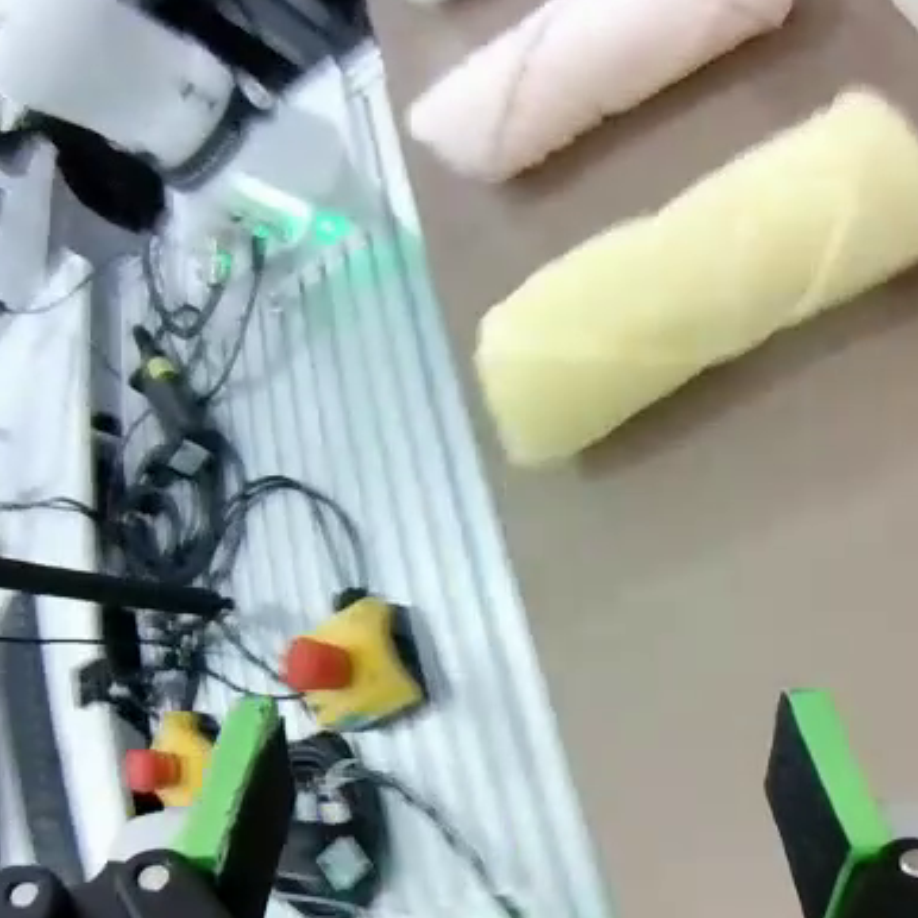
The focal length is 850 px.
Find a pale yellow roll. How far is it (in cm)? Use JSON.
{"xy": [833, 208], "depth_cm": 30.3}
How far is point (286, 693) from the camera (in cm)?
71.6
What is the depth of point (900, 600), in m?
0.324
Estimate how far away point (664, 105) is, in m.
0.427
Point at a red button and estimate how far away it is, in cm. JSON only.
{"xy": [315, 667], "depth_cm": 57.2}
